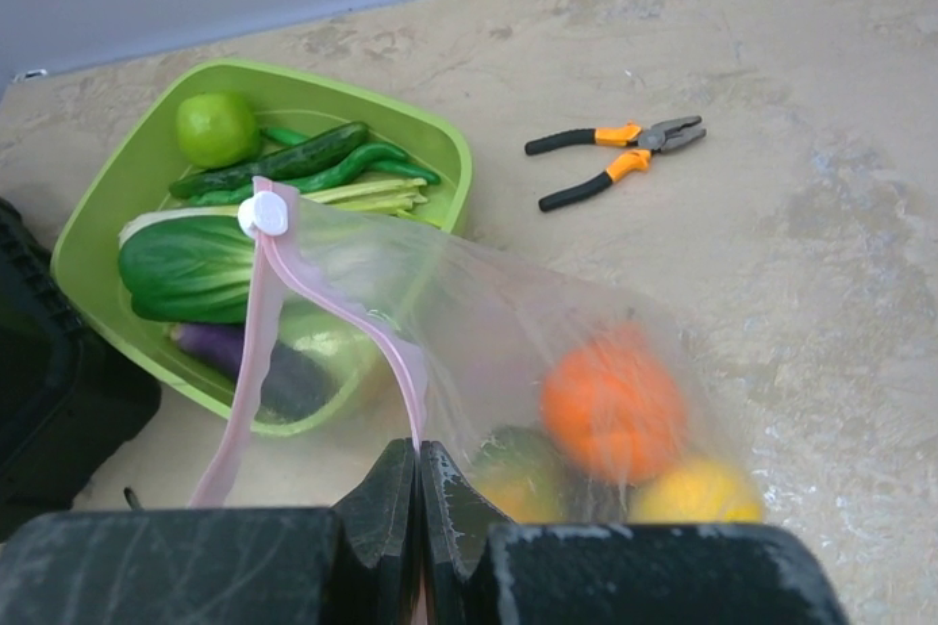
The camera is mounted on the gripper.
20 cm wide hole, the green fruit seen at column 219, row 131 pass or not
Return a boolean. True
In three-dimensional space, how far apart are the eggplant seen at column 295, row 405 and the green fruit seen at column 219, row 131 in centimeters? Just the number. 29.2
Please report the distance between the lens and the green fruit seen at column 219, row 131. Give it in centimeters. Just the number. 55.1
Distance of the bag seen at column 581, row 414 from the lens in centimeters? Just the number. 32.5
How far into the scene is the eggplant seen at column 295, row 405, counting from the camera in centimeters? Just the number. 40.9
